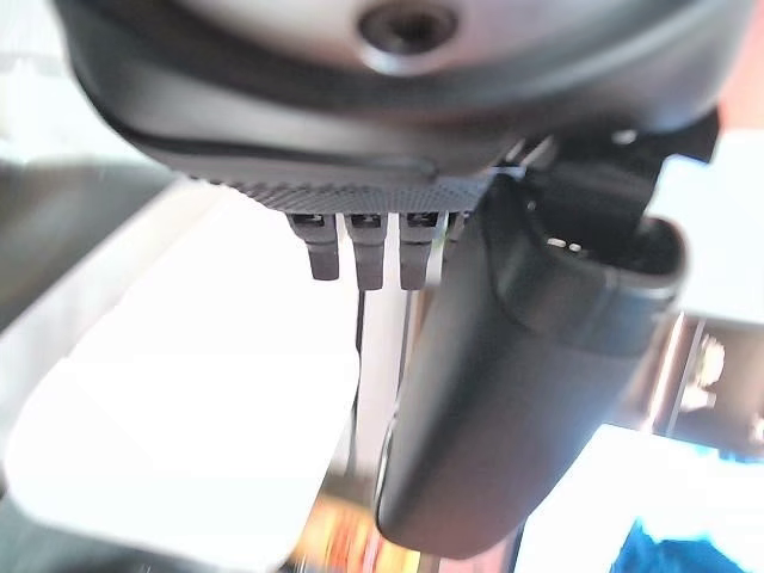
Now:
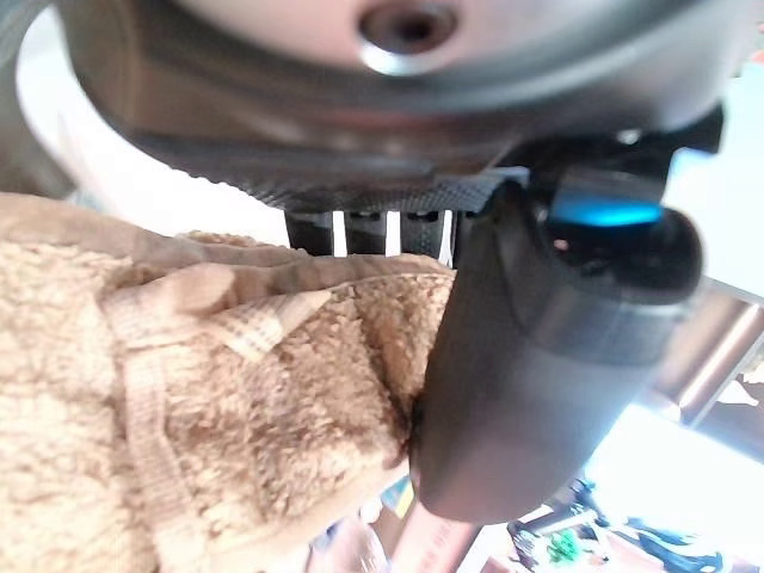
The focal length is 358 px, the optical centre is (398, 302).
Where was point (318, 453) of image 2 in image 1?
out of view
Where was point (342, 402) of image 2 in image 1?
out of view
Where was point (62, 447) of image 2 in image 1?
out of view
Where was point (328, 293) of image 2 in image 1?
out of view
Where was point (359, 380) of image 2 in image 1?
out of view
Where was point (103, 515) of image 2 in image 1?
out of view
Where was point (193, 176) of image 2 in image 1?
on the gripper
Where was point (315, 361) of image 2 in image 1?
out of view
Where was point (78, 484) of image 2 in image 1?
out of view
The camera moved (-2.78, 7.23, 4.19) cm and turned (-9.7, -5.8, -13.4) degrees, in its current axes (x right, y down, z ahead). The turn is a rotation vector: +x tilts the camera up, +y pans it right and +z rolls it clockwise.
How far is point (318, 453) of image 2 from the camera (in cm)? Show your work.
Same point in image 1: out of view, so can't triangulate
Estimated depth ≈ 8.1 cm
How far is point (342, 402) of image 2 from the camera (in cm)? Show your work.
Same point in image 1: out of view, so can't triangulate
Estimated depth ≈ 8.3 cm
